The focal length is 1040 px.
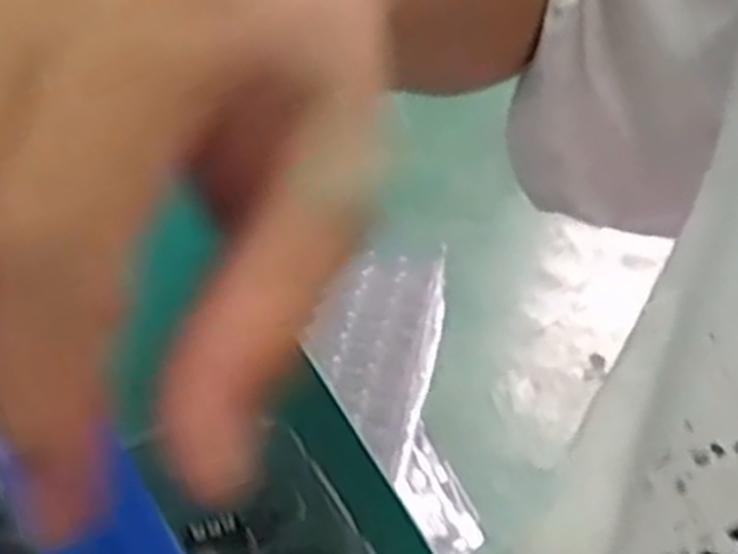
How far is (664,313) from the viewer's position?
11.44 inches

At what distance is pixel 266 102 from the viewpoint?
15.2cm

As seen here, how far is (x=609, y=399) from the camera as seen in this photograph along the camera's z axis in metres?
0.300

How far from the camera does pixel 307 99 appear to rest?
15.9cm

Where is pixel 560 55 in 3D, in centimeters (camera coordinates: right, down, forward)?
(6.0, -7.2, 36.0)

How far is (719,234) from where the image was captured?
10.62 inches

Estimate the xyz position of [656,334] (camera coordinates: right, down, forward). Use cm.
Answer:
(7.4, 1.6, 29.1)

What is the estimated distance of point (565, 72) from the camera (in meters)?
0.363

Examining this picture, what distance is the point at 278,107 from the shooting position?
0.505ft

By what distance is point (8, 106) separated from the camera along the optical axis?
0.128 metres

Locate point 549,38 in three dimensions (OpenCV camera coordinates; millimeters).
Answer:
(56, -77, 358)

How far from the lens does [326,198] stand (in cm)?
16.2
